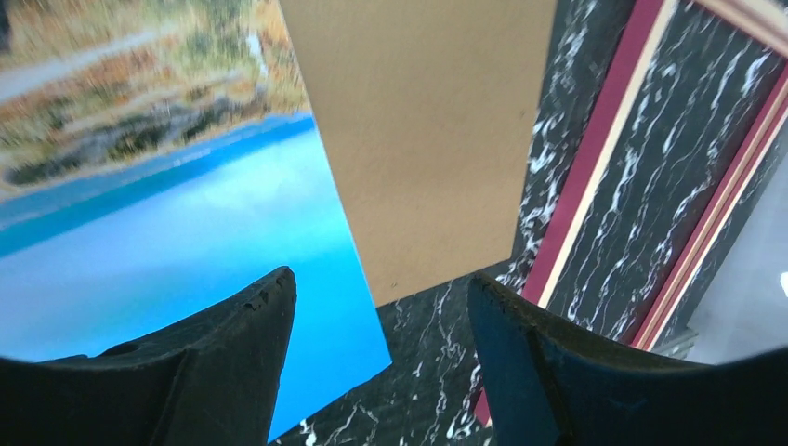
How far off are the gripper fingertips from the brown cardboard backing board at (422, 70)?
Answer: 0.123m.
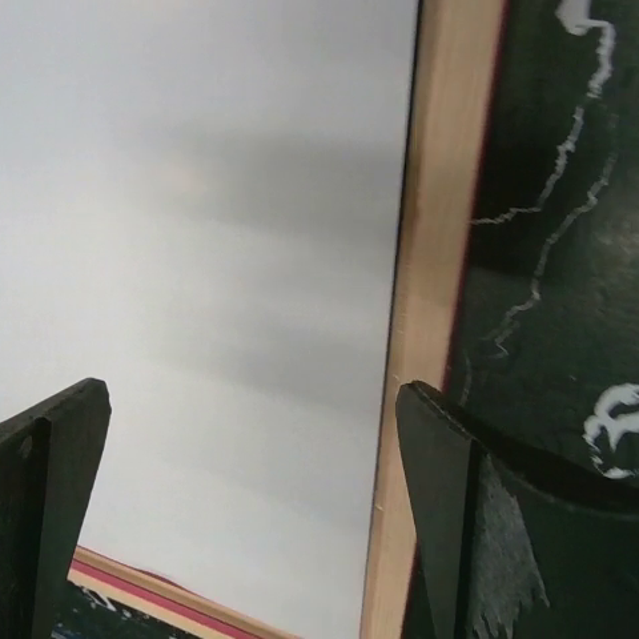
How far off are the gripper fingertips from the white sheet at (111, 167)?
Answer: 0.123m.
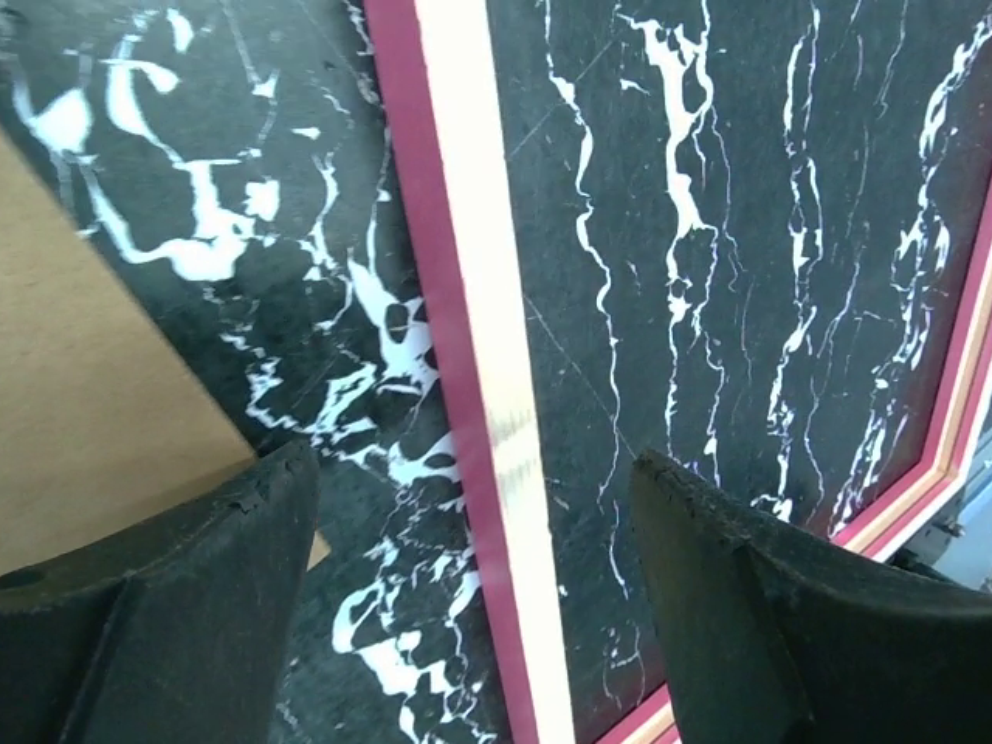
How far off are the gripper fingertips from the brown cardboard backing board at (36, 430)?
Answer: 0.083m.
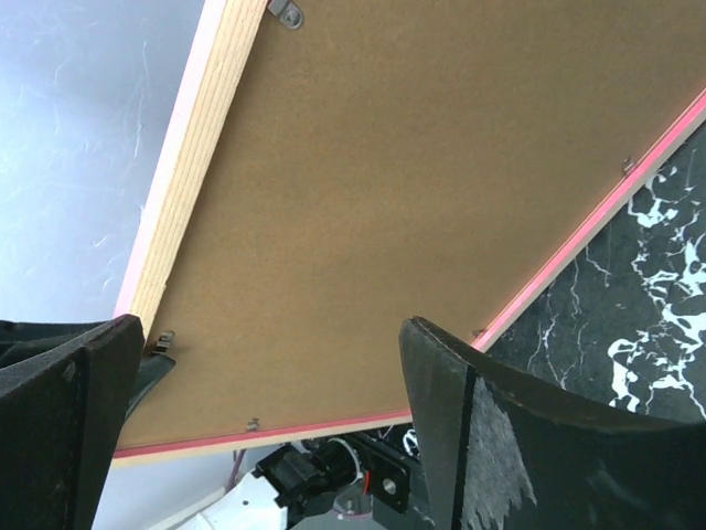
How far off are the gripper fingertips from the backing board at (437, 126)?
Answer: 0.158m.
